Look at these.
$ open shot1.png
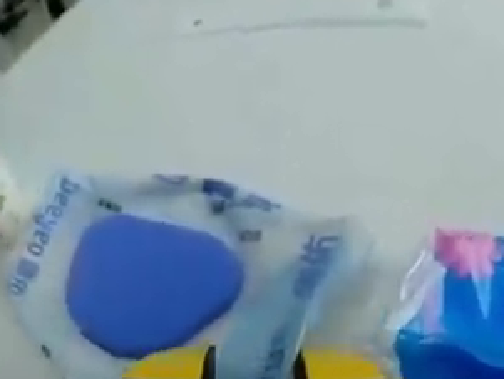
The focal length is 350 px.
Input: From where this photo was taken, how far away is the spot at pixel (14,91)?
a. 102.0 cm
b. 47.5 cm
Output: b
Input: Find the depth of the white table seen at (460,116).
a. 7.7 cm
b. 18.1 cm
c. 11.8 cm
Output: b
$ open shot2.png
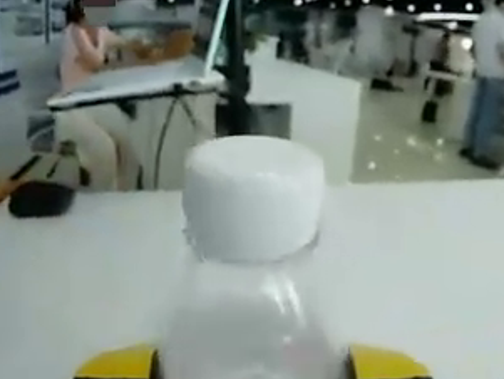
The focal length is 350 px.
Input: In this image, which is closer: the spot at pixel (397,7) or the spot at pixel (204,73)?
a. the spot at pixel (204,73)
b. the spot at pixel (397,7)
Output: a
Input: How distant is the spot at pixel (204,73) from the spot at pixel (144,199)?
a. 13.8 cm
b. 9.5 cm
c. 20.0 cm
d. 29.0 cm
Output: c
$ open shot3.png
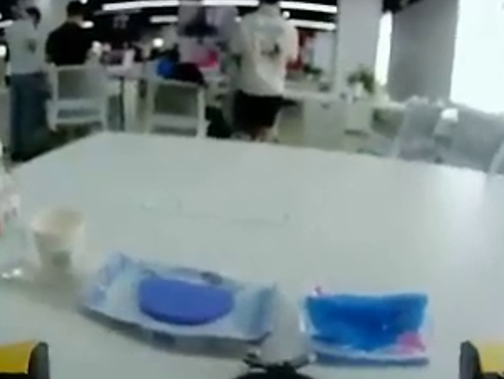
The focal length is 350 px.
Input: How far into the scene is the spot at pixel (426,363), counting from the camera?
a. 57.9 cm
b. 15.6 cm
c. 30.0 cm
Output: c
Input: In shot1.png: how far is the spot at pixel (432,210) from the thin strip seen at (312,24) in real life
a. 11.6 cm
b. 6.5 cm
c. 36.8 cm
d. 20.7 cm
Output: d
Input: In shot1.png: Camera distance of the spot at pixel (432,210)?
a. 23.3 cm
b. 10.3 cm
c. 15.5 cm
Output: c
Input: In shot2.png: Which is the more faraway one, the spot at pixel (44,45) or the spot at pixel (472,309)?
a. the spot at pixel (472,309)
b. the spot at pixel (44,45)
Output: b
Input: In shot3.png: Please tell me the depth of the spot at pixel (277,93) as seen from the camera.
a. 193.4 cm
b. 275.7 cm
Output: b
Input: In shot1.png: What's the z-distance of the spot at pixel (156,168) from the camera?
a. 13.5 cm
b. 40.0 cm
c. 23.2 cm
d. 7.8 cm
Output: c
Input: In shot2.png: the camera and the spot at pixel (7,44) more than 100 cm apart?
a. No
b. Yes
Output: b
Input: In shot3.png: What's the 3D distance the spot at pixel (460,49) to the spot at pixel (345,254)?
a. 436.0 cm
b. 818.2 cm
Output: a
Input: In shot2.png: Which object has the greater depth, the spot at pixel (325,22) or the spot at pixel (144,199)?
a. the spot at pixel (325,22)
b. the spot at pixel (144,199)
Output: a
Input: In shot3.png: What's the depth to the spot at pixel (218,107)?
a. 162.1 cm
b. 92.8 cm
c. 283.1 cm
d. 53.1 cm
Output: c
